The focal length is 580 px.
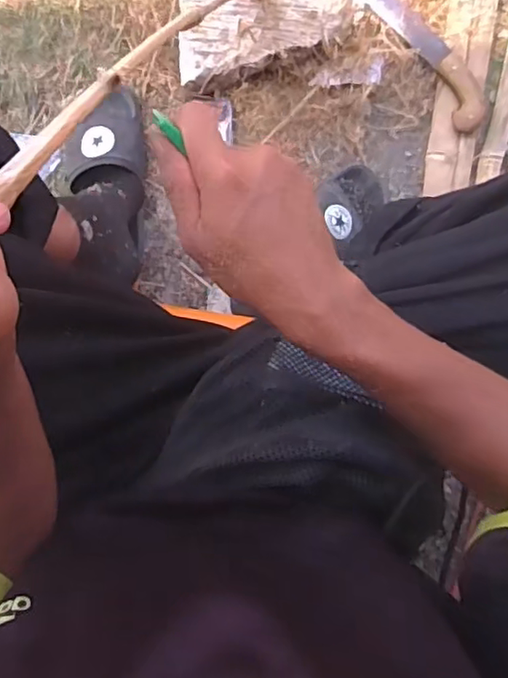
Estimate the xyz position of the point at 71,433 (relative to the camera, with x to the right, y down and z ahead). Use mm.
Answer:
(-131, 68, 419)

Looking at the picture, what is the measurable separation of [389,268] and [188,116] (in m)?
0.25

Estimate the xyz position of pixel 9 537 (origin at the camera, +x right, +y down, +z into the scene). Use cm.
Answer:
(-14.3, 11.5, 34.1)

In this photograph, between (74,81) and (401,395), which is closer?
(401,395)

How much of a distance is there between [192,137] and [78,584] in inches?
9.96

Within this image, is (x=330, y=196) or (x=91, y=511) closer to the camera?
(x=91, y=511)

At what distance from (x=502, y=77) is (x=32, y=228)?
2.060 feet

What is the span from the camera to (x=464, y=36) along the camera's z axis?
0.74m

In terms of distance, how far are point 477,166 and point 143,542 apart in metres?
0.64

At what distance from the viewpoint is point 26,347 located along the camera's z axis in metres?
0.41

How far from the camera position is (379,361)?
323mm

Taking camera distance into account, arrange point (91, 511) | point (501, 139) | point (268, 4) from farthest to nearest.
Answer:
point (501, 139), point (268, 4), point (91, 511)

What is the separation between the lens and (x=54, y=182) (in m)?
0.78

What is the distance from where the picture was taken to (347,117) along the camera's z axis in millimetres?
763

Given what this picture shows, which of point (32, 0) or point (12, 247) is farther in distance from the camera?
point (32, 0)

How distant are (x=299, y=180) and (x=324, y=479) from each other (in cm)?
19.0

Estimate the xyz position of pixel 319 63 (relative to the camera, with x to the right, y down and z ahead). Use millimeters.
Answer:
(83, -349, 725)

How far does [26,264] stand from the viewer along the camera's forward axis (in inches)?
18.22

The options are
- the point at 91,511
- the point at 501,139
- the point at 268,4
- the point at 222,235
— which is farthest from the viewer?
the point at 501,139

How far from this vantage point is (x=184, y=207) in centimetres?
31.2

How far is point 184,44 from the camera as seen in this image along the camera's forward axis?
2.289ft

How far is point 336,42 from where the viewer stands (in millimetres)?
707

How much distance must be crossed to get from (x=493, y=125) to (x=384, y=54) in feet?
0.56
